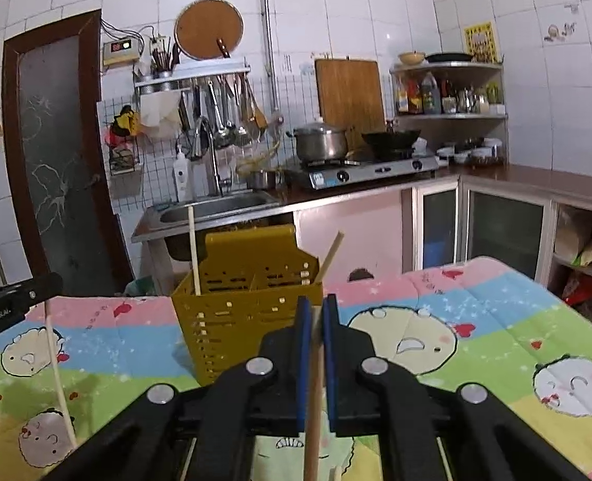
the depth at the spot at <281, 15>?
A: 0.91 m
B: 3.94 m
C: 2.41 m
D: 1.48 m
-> D
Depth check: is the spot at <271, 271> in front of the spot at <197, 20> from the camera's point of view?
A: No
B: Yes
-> B
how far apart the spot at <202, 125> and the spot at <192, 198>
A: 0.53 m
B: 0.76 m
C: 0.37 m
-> C
